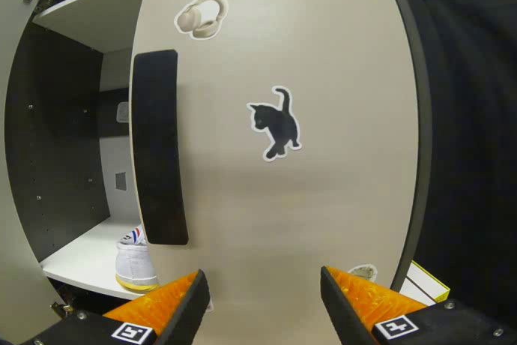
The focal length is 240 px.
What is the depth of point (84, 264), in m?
0.29
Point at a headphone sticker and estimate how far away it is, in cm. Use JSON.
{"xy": [201, 17], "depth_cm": 17.3}
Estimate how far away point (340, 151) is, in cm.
19.7
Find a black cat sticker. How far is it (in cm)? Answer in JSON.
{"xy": [276, 124], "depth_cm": 19.1}
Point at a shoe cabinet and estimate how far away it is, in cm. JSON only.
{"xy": [66, 124], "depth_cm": 38.4}
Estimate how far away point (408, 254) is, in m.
0.21
